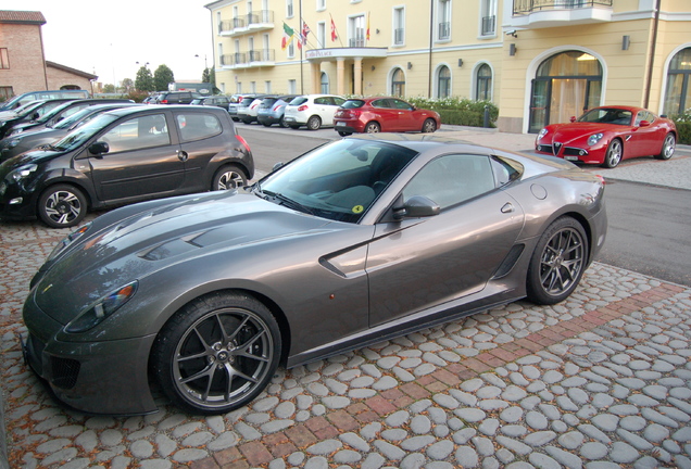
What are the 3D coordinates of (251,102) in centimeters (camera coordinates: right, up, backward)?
(-510, 717, -3023)

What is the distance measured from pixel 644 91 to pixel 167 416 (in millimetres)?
20778

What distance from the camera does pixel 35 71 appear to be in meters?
51.0

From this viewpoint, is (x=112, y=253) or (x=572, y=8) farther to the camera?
(x=572, y=8)

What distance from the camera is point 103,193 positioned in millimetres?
7691

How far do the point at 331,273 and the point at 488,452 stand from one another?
1308 millimetres

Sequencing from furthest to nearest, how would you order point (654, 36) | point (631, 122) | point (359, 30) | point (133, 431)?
point (359, 30), point (654, 36), point (631, 122), point (133, 431)

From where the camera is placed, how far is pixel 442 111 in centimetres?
2798

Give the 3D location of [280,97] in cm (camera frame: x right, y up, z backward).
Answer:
(-334, 710, -2875)

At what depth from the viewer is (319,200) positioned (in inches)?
157

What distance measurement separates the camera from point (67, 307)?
3.07 metres

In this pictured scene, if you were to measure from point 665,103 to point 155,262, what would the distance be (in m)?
21.4

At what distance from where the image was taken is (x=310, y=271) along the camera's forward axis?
3299 mm

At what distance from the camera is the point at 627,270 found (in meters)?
5.73

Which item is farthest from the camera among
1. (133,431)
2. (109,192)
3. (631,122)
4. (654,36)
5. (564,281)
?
(654,36)

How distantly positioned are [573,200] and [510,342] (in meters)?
1.41

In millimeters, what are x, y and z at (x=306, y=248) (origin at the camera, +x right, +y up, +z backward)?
(-232, -82, -3355)

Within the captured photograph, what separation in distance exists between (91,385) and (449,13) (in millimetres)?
32541

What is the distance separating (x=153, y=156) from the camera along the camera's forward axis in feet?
26.1

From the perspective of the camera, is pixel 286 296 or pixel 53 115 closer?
pixel 286 296

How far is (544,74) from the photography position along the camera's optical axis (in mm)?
22578

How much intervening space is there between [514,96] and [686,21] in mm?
6490

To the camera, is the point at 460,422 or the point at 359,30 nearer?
the point at 460,422
